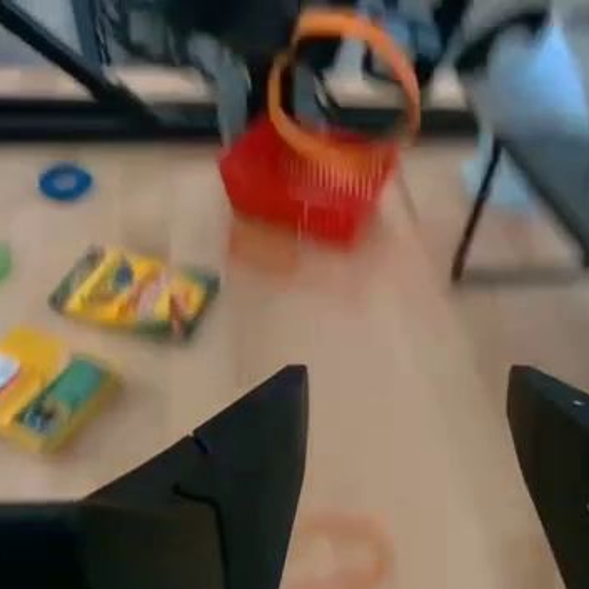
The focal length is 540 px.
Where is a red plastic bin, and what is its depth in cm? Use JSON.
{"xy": [312, 197], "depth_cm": 48.6}
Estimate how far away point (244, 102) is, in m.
0.616
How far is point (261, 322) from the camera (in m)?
0.444
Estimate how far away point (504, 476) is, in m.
0.373
